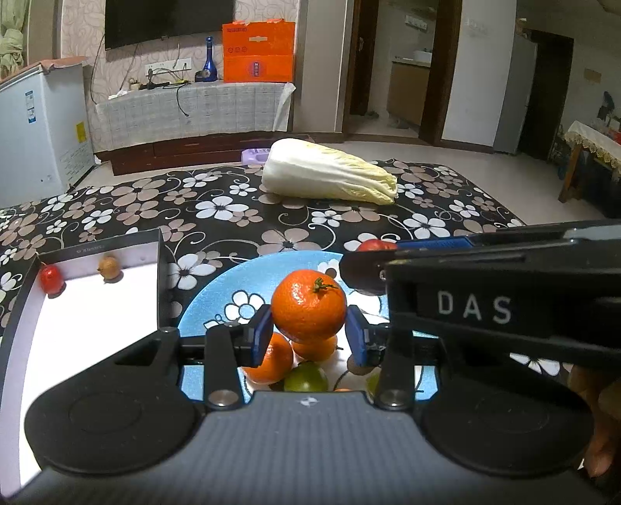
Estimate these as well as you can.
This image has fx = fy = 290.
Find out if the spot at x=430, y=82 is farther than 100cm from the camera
yep
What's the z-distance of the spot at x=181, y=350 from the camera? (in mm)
around 85mm
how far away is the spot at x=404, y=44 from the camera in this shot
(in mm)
around 2761mm
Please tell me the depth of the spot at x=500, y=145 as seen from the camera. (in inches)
around 103.8in
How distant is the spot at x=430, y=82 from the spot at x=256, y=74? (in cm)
around 177.1cm
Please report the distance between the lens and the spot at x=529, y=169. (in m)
around 2.466m
